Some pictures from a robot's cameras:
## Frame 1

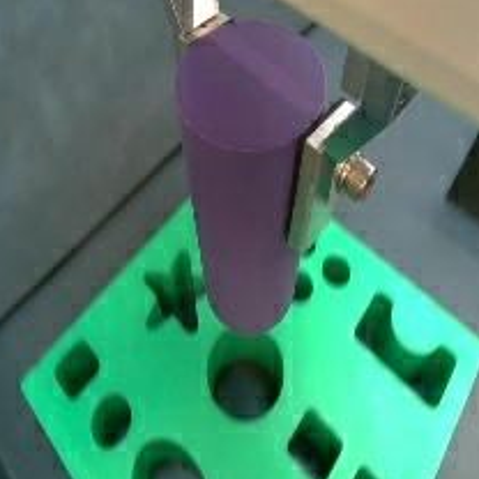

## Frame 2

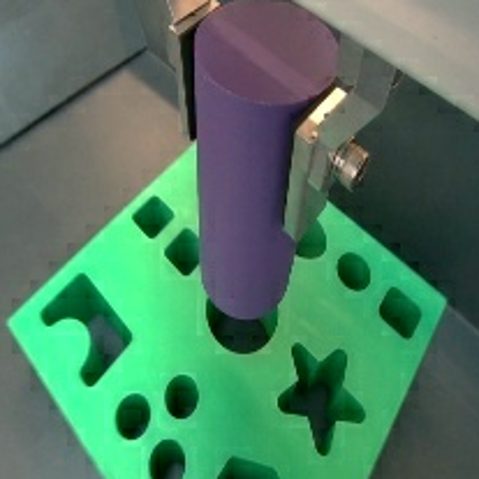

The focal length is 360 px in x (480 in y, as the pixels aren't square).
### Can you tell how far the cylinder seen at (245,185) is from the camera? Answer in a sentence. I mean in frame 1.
I'd say 11.2 cm.

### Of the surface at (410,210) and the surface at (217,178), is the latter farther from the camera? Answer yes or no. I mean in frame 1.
no

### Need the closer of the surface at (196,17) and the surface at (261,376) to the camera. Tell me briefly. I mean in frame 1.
The surface at (196,17), I think.

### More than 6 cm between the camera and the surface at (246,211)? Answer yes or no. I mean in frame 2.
yes

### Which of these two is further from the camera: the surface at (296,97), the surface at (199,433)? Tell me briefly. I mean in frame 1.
Looks like the surface at (199,433).

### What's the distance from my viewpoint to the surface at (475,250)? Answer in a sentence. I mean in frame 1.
It's roughly 34.4 cm from the lens.

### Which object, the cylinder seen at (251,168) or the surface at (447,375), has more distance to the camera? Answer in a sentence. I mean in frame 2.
The surface at (447,375) is farther.

